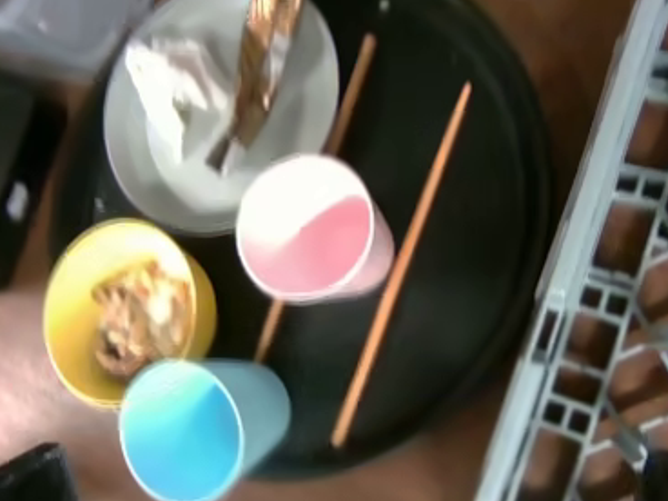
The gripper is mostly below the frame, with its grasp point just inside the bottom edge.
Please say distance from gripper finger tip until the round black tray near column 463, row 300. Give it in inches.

10.9

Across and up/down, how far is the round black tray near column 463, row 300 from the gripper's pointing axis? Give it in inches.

right: 2.6; down: 4.0

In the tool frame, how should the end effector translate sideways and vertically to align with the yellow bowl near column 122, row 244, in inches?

left: 6.3; down: 3.3

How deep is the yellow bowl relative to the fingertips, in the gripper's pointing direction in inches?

11.7

